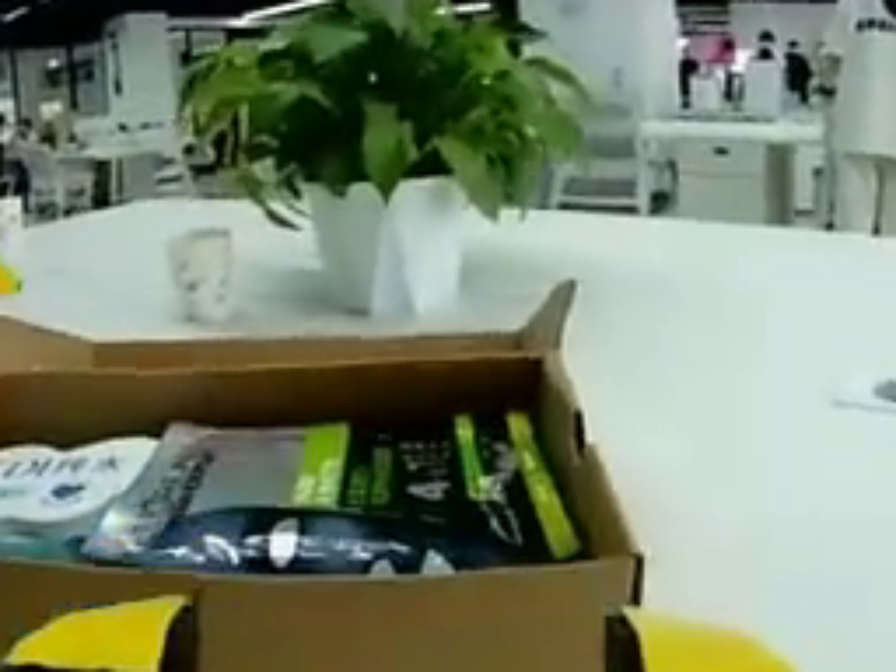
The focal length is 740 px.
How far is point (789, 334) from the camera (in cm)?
55.9
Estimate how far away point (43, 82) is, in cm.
562.8
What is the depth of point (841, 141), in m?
2.353
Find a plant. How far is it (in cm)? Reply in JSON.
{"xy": [379, 89], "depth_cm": 62.3}
